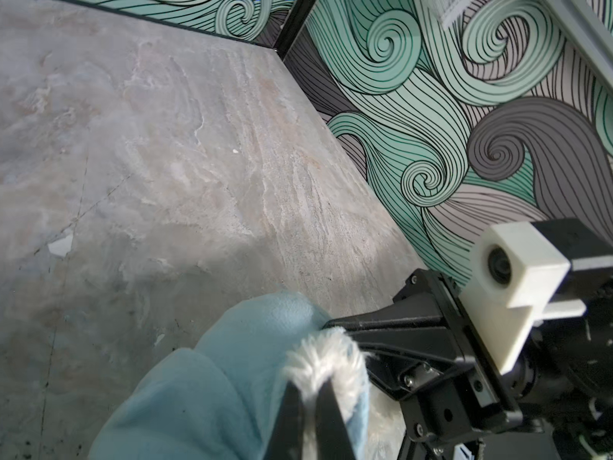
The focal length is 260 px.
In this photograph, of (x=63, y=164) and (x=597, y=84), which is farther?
(x=597, y=84)

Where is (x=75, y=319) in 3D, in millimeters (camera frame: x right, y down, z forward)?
(-187, 68, 205)

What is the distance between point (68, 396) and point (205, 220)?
7.47 inches

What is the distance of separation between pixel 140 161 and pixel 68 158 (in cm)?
6.4

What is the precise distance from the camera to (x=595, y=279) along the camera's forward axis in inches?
4.77

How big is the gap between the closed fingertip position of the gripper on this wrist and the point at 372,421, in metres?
0.305

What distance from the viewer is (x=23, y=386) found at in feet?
0.568

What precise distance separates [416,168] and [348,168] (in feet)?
0.573

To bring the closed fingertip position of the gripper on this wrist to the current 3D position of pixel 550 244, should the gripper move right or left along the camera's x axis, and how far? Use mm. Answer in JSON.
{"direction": "right", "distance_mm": 117}

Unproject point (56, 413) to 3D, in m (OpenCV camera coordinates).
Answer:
(-0.176, 0.121, 0.176)

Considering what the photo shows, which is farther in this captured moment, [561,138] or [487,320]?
[561,138]

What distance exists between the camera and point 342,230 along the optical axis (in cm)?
48.1

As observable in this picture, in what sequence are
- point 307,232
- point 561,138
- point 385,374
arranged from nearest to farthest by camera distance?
point 385,374
point 307,232
point 561,138

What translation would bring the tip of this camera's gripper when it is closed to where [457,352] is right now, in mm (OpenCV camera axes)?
(93, 16, 62)

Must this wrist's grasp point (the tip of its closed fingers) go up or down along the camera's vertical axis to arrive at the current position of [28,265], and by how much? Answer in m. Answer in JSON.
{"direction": "up", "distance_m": 0.027}

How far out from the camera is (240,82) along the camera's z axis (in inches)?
19.93

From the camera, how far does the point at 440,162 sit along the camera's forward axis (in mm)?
611

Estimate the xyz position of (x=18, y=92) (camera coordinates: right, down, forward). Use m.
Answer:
(-0.289, -0.129, 0.259)

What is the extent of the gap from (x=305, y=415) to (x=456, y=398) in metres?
0.138

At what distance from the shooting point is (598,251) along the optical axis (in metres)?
0.118

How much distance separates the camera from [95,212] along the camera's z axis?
0.251 metres

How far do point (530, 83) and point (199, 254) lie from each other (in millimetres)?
636

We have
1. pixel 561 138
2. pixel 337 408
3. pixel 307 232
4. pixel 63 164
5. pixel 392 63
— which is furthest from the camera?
pixel 392 63

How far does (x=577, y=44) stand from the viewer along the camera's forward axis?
43.0 centimetres

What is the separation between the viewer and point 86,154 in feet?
0.889

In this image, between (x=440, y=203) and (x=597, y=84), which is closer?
(x=597, y=84)

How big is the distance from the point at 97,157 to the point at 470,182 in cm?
67.3
